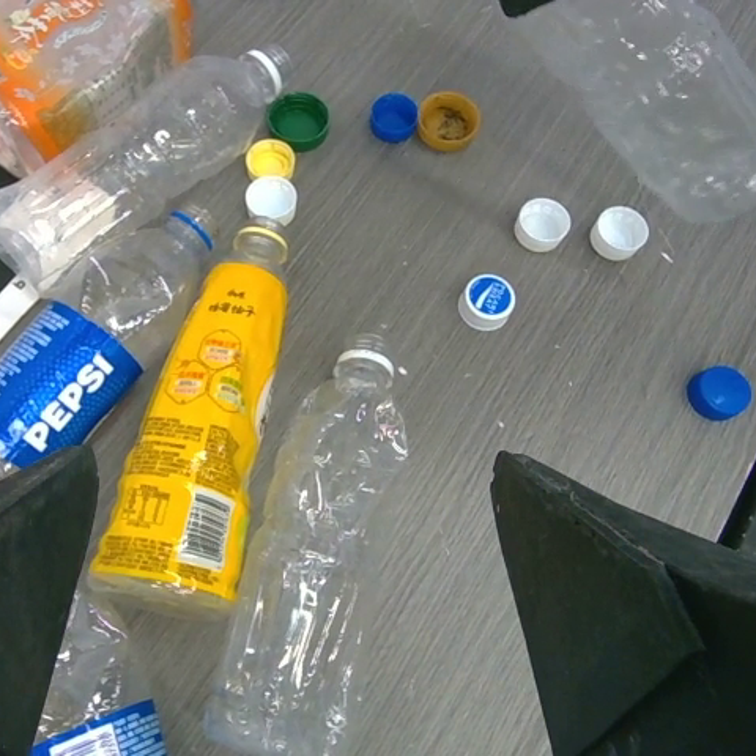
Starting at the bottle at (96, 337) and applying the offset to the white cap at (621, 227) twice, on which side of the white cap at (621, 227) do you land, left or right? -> right
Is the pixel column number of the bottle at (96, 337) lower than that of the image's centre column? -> yes
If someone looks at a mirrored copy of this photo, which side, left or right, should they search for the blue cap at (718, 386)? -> left
